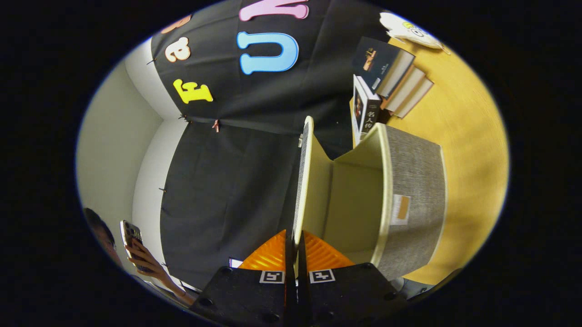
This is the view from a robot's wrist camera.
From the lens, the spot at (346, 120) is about 35 inches away.
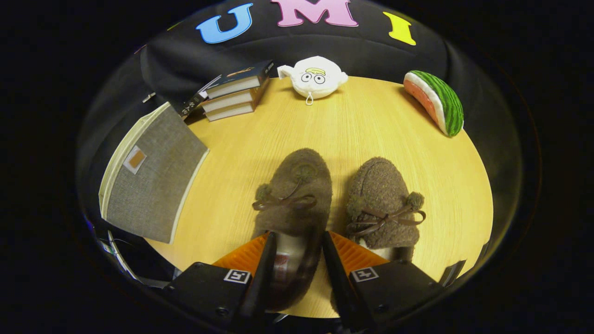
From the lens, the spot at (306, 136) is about 12 inches away.
